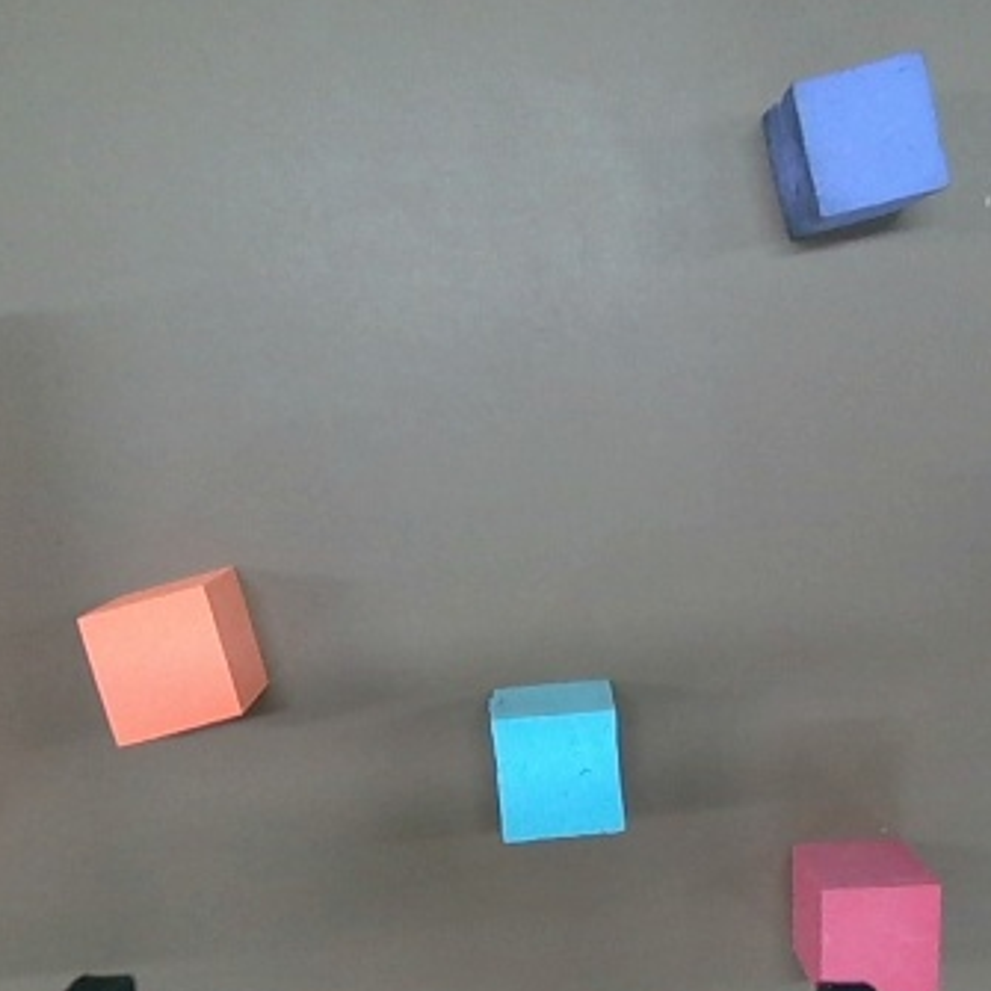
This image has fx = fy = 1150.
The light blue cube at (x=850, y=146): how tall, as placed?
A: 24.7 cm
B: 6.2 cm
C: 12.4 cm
B: 6.2 cm
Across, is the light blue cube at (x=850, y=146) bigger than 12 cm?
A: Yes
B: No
B: No
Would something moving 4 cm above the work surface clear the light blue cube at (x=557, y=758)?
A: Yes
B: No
B: No
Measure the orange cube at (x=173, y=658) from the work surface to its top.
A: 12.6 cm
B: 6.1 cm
B: 6.1 cm
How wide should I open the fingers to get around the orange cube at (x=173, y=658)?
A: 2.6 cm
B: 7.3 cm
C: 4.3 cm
B: 7.3 cm
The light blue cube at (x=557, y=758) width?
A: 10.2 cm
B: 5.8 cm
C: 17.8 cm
B: 5.8 cm
